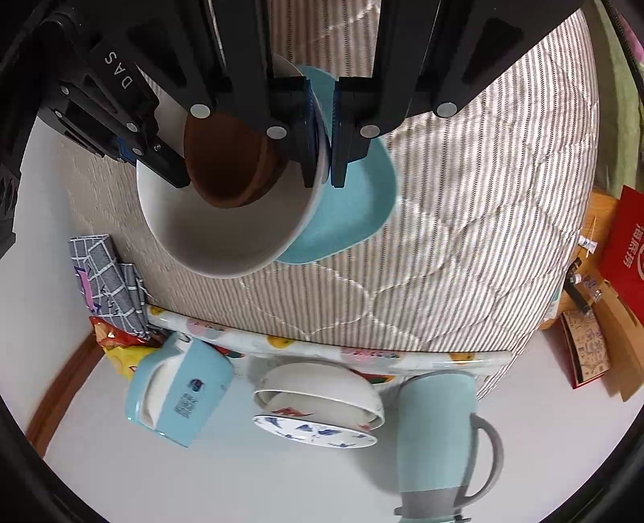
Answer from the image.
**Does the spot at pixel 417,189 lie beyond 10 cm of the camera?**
yes

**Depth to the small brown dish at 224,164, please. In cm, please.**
13.0

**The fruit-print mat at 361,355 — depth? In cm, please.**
28.9

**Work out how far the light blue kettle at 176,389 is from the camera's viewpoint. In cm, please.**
28.5

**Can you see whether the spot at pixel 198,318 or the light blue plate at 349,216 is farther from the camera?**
spot at pixel 198,318

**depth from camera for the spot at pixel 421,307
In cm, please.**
25.3

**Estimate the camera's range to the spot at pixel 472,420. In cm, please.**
22.3

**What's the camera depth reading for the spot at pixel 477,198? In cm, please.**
18.7

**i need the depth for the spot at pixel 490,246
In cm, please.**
20.4

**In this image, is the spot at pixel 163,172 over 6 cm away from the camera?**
yes

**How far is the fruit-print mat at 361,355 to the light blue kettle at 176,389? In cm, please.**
29.3

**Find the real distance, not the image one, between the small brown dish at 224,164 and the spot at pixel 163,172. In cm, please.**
4.1

